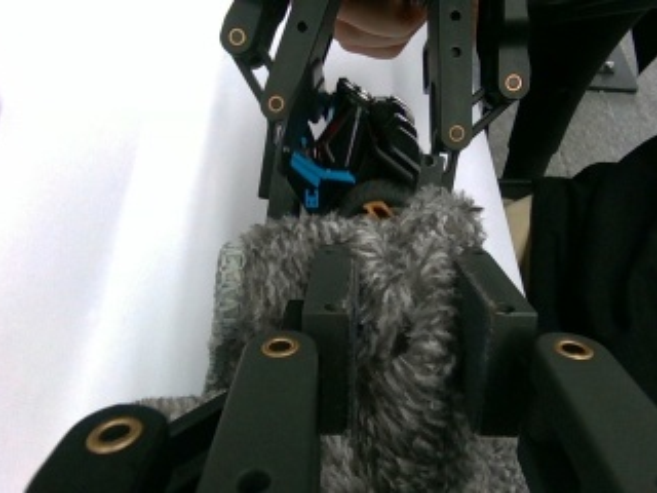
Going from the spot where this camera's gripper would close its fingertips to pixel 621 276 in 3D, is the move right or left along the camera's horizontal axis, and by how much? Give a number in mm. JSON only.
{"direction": "right", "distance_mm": 189}

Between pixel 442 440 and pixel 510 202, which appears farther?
pixel 510 202

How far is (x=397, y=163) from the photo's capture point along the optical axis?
0.146 m

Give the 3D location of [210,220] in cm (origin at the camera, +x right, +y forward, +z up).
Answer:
(-6.5, 25.2, 1.4)

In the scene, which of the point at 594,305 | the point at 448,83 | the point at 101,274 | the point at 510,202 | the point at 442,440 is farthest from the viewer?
the point at 510,202

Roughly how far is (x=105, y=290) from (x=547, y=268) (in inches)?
11.87

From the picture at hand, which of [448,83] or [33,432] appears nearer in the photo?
[448,83]

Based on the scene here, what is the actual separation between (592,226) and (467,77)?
264 mm

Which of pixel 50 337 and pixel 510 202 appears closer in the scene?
pixel 50 337

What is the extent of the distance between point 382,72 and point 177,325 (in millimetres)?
211

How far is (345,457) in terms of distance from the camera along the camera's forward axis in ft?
0.281

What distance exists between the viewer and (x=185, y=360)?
21.8 centimetres

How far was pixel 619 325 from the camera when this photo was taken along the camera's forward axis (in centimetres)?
28.1

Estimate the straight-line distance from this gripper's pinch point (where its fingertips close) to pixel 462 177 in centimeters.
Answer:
17.7

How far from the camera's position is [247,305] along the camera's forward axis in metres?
0.098

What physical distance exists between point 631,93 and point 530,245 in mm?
1165

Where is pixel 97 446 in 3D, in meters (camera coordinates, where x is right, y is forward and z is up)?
(-0.028, 0.055, -0.024)

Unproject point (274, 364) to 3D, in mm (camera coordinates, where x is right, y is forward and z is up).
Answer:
(-8, 65, -17)

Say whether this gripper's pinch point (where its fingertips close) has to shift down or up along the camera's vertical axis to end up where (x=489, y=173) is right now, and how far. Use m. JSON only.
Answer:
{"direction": "up", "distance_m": 0.053}

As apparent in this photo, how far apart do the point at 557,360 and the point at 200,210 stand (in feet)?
0.724

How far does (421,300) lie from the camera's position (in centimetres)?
8.5

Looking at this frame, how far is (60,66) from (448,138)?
28.0 cm

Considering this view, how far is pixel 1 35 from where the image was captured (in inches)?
12.18

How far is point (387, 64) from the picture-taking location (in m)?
0.311

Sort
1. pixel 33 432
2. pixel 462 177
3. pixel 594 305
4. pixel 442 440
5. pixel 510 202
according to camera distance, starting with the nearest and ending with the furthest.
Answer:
pixel 442 440
pixel 33 432
pixel 462 177
pixel 594 305
pixel 510 202

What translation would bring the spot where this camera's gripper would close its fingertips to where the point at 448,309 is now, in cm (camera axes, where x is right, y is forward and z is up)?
(0.6, -2.8, -0.5)

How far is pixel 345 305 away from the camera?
0.073 metres
